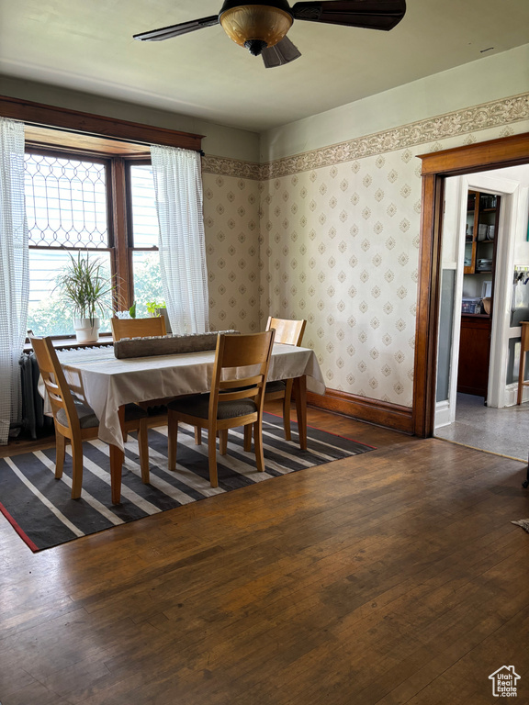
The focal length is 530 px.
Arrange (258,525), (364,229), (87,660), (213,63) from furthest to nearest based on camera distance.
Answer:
(364,229) → (213,63) → (258,525) → (87,660)

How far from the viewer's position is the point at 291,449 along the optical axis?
4.07 metres

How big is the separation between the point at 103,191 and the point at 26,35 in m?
1.83

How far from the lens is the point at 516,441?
4.31 metres

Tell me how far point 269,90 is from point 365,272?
1741 millimetres

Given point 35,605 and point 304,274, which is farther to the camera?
point 304,274

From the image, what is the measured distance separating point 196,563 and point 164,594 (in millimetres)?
264

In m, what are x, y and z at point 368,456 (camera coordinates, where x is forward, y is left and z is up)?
(3.93, -0.78, -0.78)

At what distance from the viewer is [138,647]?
6.20ft

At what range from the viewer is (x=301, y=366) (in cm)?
386

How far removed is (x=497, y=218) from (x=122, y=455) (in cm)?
430

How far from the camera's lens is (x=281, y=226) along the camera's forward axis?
221 inches

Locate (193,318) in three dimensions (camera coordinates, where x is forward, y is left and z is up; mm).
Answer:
(5238, 708, 334)

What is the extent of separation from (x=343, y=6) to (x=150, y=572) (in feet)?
8.40

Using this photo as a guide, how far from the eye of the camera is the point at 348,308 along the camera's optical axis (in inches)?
196

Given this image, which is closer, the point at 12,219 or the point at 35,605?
the point at 35,605

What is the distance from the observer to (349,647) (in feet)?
6.16

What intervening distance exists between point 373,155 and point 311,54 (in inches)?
47.5

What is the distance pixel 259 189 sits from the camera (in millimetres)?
5805

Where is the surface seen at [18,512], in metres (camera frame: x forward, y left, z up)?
(2.95, 1.37, -0.90)

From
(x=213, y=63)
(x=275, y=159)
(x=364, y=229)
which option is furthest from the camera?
(x=275, y=159)

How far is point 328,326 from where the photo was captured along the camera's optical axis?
5.22 m
